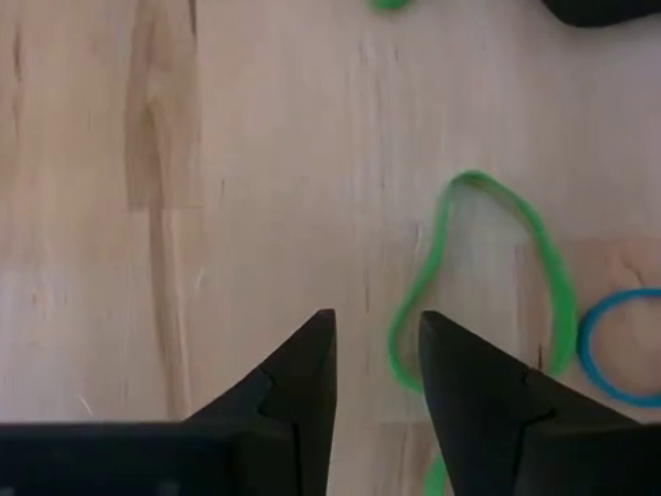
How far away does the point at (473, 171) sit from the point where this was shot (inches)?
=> 4.9 inches
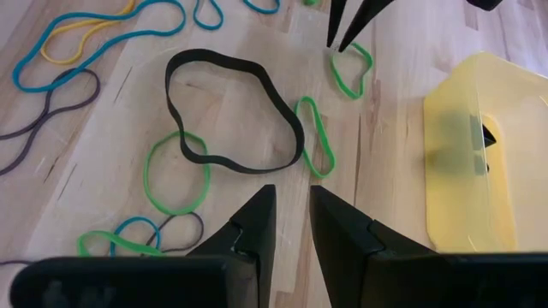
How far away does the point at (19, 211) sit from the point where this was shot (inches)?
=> 6.9 inches
